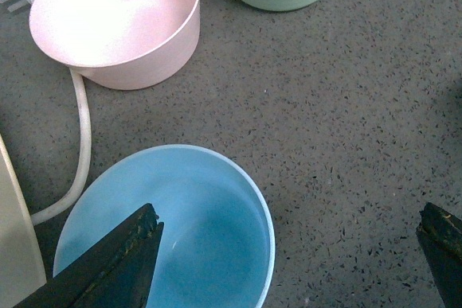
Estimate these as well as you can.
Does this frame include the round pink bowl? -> yes
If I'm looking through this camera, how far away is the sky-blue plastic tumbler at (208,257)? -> 7.3 inches
